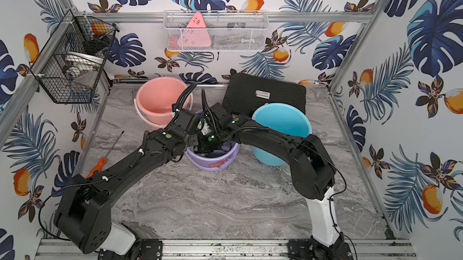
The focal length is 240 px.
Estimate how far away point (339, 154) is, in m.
0.995
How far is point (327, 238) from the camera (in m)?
0.629
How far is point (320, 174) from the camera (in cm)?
55.0
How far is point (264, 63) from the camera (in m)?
1.163
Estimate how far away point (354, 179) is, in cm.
92.4
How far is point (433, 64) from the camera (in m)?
0.704
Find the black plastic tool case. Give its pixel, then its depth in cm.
(247, 93), 111.4 cm
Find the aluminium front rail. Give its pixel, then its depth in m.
(375, 256), 0.772 m
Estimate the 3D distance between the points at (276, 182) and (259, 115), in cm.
27.3
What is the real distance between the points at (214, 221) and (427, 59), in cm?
85.1
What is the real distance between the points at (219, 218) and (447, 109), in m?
0.754
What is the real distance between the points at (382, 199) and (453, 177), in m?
0.321
